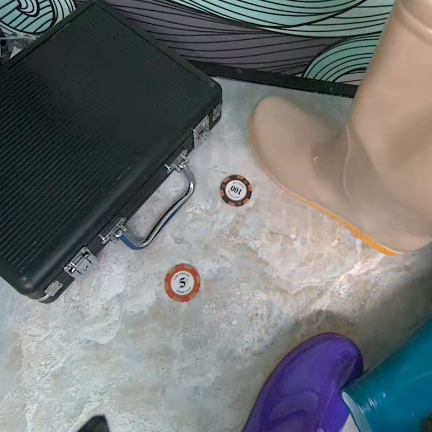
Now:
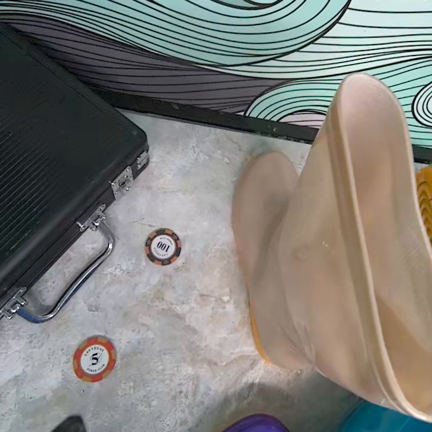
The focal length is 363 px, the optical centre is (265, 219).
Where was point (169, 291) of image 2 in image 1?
[243, 228]
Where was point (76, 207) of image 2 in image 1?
[166, 148]
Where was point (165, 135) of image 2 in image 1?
[233, 94]
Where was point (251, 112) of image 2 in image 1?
[309, 72]
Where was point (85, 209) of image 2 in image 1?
[172, 152]
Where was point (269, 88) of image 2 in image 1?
[327, 47]
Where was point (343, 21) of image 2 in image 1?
out of view
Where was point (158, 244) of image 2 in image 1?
[231, 188]
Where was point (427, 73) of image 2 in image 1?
out of view
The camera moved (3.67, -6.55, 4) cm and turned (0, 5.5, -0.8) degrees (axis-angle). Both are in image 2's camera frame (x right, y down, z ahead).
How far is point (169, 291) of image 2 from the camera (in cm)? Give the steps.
Same point in image 1: (243, 228)
Lens distortion: small, but non-square pixels can throw off triangulation
Depth by eye ≈ 40.5 cm
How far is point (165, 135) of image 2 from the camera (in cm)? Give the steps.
Same point in image 1: (233, 94)
Lens distortion: small, but non-square pixels can throw off triangulation
Depth by eye ≈ 46.8 cm
